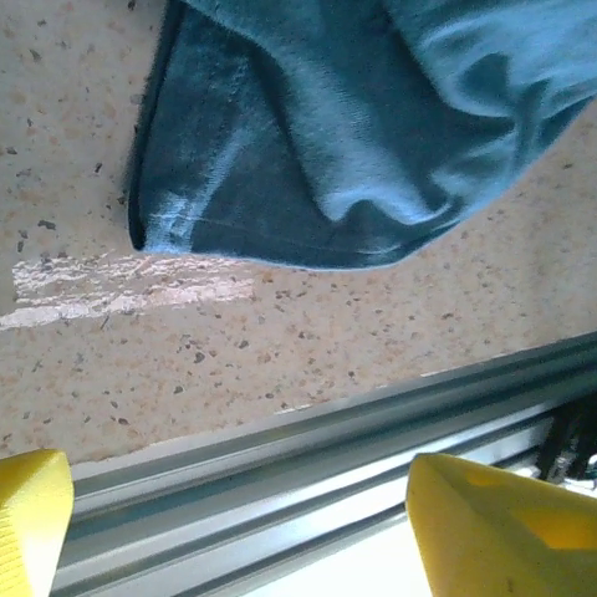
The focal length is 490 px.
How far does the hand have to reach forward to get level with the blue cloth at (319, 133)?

~69 mm.

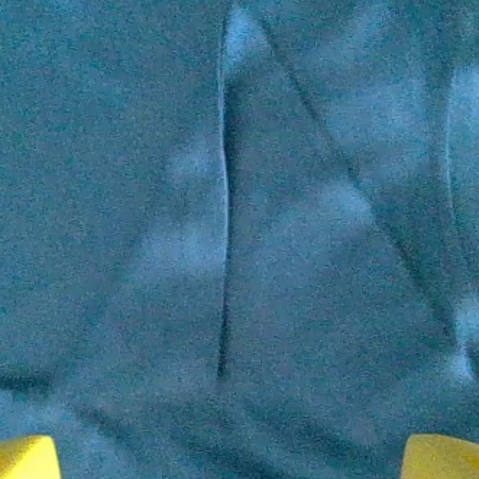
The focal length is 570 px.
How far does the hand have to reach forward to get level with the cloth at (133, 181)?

~177 mm.

